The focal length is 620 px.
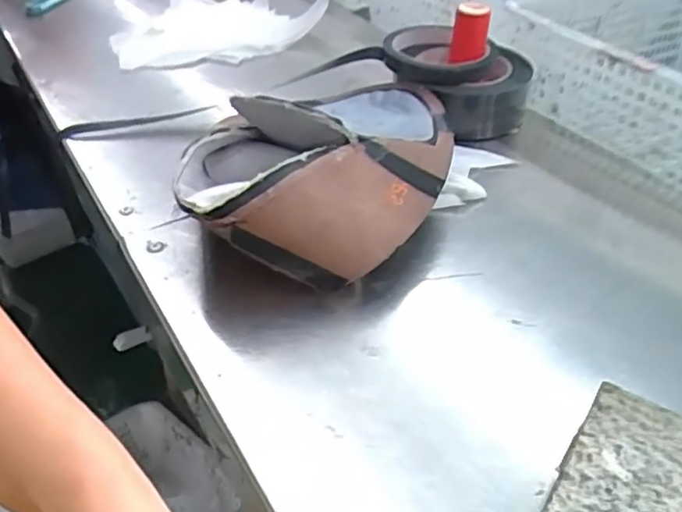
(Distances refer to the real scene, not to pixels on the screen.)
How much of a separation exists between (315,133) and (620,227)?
24.7cm

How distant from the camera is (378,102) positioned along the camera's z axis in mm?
559

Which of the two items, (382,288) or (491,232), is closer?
(382,288)

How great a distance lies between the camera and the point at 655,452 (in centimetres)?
28.5

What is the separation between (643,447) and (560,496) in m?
0.050

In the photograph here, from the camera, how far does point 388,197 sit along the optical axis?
15.95 inches

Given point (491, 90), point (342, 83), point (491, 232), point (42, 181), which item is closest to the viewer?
point (491, 232)

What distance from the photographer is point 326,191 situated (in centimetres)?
36.8

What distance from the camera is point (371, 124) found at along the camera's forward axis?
0.535 metres

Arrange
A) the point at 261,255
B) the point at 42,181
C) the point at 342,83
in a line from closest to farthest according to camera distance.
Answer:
the point at 261,255 → the point at 342,83 → the point at 42,181

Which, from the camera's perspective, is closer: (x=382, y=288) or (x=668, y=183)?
(x=382, y=288)

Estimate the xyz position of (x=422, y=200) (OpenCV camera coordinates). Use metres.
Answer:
(0.054, -0.036, 0.409)

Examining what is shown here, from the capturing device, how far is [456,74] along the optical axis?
1.752 feet

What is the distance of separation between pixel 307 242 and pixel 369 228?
0.042 metres

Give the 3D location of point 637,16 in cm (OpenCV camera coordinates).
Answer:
(34.7, -28.0, 72.7)

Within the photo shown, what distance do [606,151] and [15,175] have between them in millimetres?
871

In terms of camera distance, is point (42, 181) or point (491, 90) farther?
point (42, 181)

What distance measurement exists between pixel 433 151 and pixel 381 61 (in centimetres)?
16.6

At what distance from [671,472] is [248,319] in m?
0.238

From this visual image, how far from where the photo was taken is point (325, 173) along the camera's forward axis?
14.95 inches

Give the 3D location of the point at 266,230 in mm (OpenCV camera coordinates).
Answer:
(-43, -15, 359)

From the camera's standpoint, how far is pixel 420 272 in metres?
0.414

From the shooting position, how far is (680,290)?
51.6 centimetres
